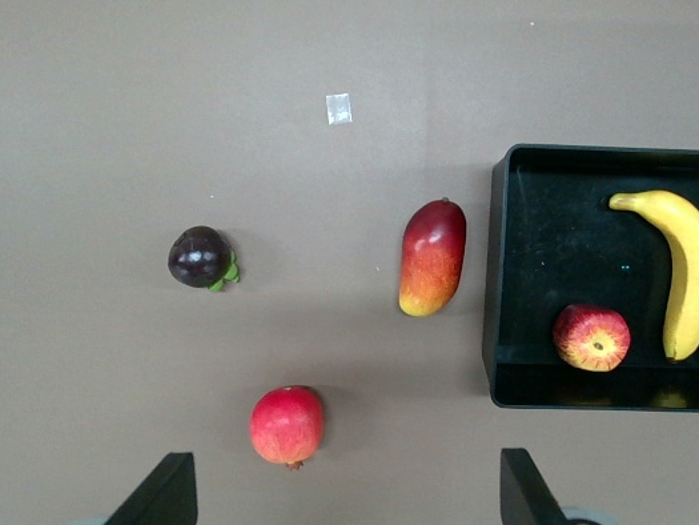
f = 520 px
What's the distance to the black tray at (513, 276) from the camera position, in millimetres? Roughly is fine. 552 millimeters
Find which of the point at (611, 331) and the point at (139, 216) lies farther from the camera. the point at (139, 216)
What depth would a depth sensor at the camera report for the point at (658, 71), in millimetres? Roughly is fine. 512 millimeters
Camera-to-point at (290, 280) range, in millimetres? Roughly is fine. 566 millimeters
The point at (48, 224) — depth, in millimetres? Roughly is fine. 576 millimeters
Is the separation between the point at (408, 88) and the camera under 900 millimeters? yes
